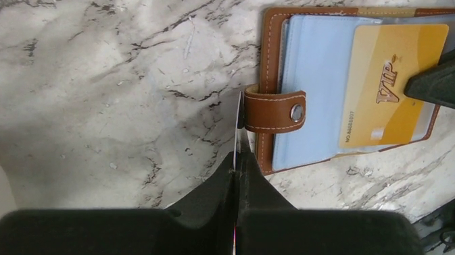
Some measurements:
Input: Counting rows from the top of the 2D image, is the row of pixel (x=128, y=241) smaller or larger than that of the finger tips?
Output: Larger
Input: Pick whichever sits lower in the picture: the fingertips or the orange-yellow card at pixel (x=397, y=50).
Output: The fingertips
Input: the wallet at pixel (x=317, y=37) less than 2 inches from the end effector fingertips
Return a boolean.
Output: False
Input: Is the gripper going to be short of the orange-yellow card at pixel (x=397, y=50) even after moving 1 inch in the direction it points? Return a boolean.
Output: True
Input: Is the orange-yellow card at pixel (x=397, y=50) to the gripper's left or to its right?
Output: right
